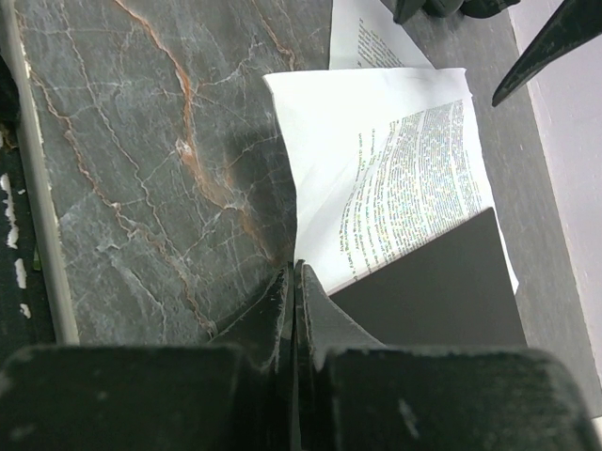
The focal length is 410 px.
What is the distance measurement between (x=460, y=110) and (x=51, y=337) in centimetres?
31.7

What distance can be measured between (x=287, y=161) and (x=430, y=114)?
0.143m

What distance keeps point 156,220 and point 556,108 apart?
70.2 cm

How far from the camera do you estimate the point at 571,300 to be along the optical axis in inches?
22.58

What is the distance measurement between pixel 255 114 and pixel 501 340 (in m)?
0.273

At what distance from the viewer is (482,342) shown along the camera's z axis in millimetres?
288

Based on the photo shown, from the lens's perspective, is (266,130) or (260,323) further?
(266,130)

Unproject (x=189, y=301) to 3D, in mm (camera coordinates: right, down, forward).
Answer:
(-34, 23, 124)

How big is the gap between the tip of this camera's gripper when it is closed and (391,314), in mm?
79

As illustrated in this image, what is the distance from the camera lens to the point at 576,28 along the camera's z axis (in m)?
0.159

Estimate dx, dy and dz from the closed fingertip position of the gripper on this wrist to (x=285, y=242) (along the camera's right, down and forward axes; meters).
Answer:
(-0.004, -0.010, 0.011)

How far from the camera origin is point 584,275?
24.95 inches

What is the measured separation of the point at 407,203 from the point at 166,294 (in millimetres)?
163

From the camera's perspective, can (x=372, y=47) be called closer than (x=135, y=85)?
No

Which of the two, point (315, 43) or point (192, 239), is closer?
point (192, 239)

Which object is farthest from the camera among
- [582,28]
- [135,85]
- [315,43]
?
[315,43]

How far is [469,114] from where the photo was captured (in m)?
0.341

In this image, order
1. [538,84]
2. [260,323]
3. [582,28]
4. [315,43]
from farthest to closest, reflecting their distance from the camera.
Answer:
[538,84] > [315,43] > [582,28] > [260,323]

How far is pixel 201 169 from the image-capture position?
5.37 inches

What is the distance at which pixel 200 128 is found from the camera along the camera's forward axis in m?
0.140

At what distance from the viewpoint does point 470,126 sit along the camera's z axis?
344mm

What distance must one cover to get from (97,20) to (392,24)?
218 mm

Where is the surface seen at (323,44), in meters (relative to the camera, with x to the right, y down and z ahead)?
(0.011, -0.093, 0.209)

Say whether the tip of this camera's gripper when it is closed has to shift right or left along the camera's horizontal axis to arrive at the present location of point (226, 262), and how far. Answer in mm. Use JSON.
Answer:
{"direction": "left", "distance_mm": 23}

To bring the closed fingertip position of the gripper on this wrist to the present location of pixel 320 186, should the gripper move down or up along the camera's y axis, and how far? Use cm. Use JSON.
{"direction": "up", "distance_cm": 3.4}

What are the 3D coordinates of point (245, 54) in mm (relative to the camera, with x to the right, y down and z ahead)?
(-22, -69, 164)

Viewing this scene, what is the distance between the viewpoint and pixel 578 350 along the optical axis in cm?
54.6
